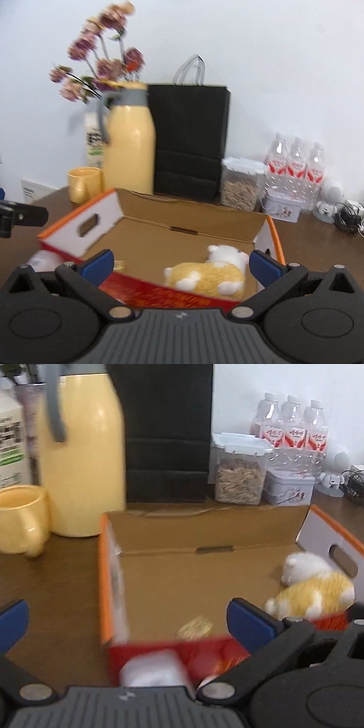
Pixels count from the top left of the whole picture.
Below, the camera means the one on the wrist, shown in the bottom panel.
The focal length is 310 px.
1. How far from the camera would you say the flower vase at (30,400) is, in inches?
Roughly 18.2 in.
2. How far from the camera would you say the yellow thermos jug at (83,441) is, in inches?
Roughly 16.0 in.
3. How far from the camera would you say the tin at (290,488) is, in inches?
Roughly 24.9 in.
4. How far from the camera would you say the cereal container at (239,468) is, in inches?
Roughly 23.5 in.
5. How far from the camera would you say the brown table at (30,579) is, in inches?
Roughly 14.9 in.
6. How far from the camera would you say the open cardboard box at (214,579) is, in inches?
Roughly 16.3 in.
